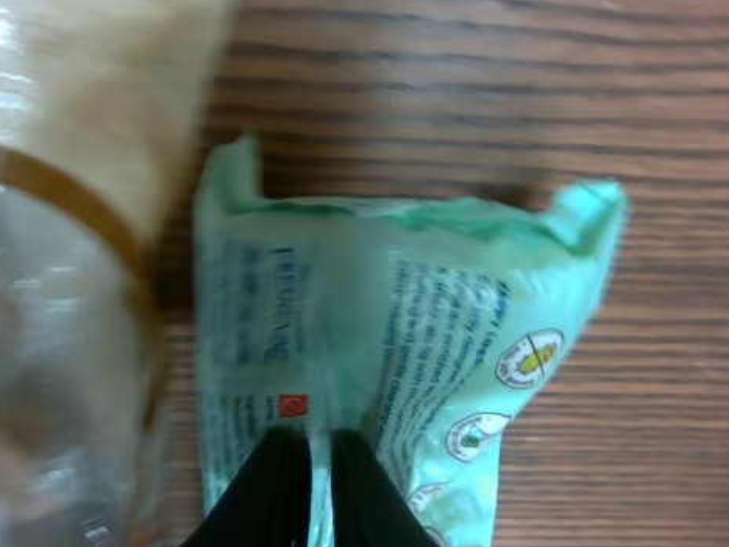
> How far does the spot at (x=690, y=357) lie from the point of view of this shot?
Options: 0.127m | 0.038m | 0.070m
0.127m
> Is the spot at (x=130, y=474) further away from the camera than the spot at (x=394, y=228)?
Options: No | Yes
Yes
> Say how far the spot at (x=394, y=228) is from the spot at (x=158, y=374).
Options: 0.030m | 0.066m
0.066m
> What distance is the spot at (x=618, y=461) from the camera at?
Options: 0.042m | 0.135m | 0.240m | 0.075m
0.135m
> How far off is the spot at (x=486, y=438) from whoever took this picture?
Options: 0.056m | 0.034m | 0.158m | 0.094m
0.094m
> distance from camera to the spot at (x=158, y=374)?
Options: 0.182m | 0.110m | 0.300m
0.110m
